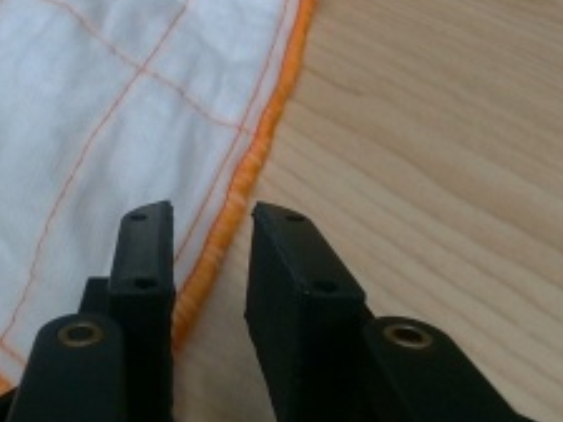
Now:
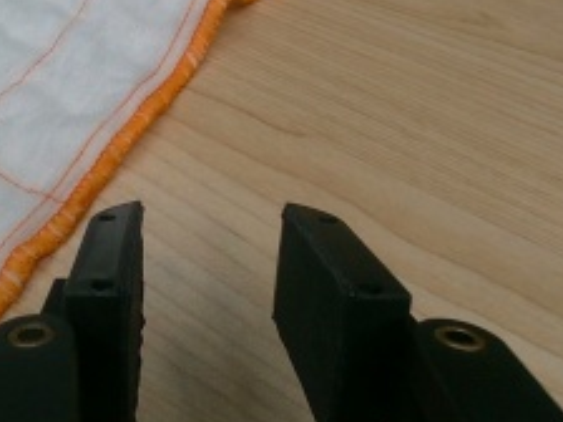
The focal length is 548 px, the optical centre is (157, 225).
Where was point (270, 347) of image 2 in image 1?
hidden
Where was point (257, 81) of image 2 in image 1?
[320, 42]
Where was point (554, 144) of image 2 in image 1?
out of view
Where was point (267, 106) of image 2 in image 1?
[329, 65]
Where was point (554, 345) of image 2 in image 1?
out of view
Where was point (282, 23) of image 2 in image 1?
out of view
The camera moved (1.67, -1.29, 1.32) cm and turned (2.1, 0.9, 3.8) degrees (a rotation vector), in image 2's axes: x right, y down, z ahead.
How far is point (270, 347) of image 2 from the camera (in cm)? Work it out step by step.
Same point in image 1: hidden, so can't triangulate
Depth by eye ≈ 13.1 cm
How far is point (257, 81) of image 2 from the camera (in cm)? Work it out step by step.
Same point in image 1: (320, 42)
Lens distortion: small
Without the rotation = (320, 42) rotated by (-2.1, -0.9, -3.8) degrees = (297, 55)
Parallax in x = 297 - 257 = 40 px
Pixels from centre = 297 - 157 = 140 px
Depth = (focal length * move right - pixels from centre * move ahead) / parallax = (548 * 1.67 - 140 * 1.32) / 40 = (915.16 - 184.8) / 40 = 730.36 / 40 = 18.3 cm
